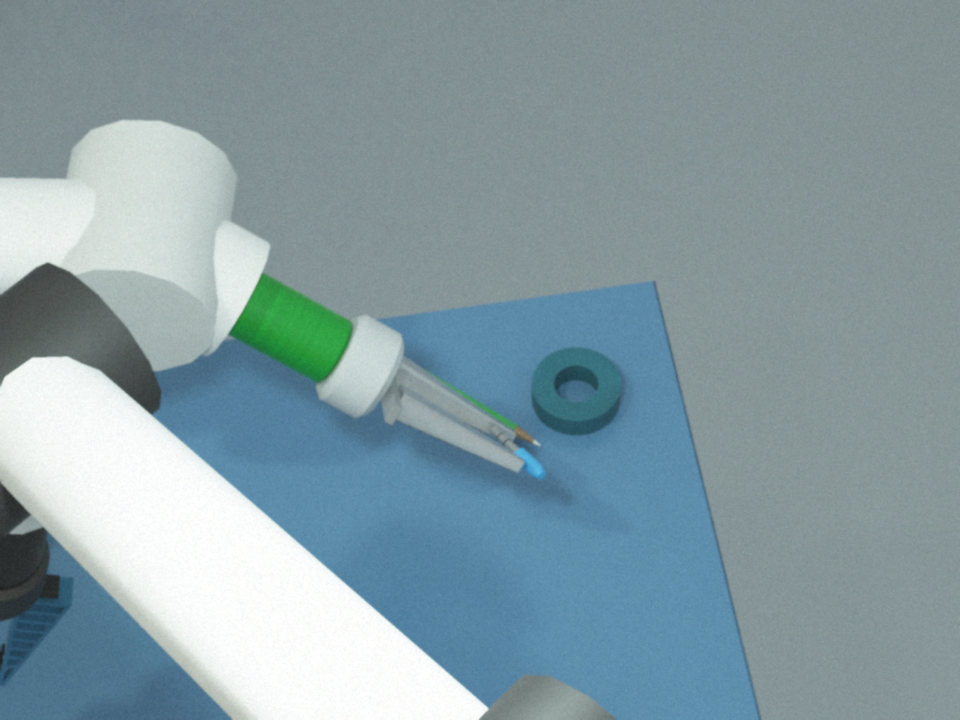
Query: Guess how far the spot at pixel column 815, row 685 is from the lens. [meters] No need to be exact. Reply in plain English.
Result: It's about 2.7 m away.
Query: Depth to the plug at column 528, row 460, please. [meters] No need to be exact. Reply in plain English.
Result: The depth is 1.6 m.
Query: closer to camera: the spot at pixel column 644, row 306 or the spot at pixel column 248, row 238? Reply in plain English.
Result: It looks like the spot at pixel column 248, row 238 is nearer.
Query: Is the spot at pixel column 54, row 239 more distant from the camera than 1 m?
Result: yes
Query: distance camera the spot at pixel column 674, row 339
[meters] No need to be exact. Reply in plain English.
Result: The spot at pixel column 674, row 339 sits about 3.0 m away.
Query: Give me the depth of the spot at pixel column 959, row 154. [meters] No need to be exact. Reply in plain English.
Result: The camera is 3.1 m from the spot at pixel column 959, row 154.
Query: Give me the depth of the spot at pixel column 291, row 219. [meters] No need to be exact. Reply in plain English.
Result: I'd say 3.1 m.
